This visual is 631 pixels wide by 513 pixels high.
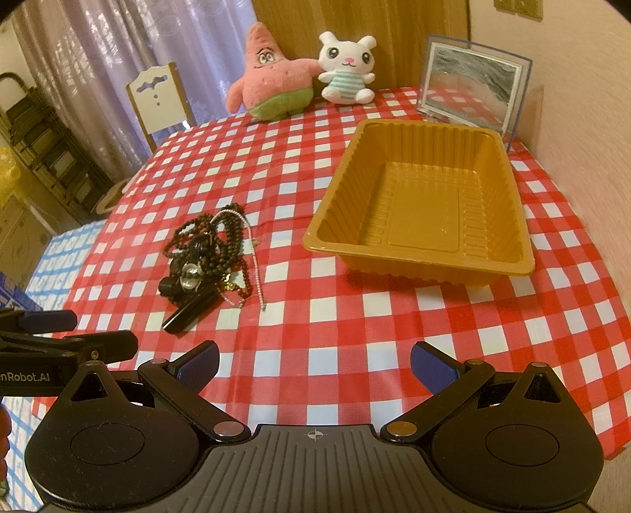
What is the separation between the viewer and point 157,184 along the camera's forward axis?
54.0cm

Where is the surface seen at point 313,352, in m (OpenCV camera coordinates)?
(-0.001, 0.074, 0.265)

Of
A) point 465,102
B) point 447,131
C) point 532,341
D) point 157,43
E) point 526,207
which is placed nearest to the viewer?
point 532,341

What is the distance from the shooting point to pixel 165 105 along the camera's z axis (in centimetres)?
129.8

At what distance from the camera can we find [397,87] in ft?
1.98

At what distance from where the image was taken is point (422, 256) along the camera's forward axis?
0.23 meters

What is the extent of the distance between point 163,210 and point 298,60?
0.43 metres

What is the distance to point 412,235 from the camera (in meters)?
0.32

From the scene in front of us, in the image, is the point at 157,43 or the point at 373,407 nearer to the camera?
the point at 373,407

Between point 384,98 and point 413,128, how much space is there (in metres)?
0.28

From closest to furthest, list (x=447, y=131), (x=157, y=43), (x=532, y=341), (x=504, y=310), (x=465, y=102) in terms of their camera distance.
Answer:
(x=532, y=341), (x=504, y=310), (x=447, y=131), (x=465, y=102), (x=157, y=43)

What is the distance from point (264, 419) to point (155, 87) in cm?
173.4

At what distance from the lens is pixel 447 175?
0.38 metres

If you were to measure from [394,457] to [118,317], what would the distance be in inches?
16.30

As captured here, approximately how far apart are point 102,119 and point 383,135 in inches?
79.39

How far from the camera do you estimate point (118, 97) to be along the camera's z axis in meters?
1.28

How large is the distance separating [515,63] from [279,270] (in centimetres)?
46.9

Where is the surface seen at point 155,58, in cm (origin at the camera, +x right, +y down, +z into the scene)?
(-88.1, -118.8, 112.5)

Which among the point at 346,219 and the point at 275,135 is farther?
the point at 275,135

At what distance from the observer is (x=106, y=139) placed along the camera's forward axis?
1541mm

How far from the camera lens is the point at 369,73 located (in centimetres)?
52.2

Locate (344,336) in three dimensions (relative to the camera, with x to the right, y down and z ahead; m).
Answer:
(0.028, 0.059, 0.268)
